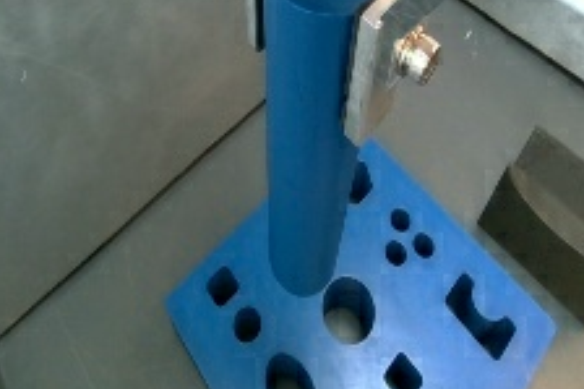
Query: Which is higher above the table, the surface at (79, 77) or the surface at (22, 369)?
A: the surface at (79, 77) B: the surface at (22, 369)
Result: A: the surface at (79, 77)
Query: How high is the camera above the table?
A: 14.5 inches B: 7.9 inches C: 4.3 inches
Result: A: 14.5 inches
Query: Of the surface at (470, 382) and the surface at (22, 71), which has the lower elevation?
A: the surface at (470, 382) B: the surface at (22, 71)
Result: A: the surface at (470, 382)
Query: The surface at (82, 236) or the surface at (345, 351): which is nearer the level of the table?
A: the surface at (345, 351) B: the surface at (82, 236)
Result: B: the surface at (82, 236)
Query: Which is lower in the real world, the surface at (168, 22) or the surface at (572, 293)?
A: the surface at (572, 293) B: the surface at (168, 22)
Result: A: the surface at (572, 293)
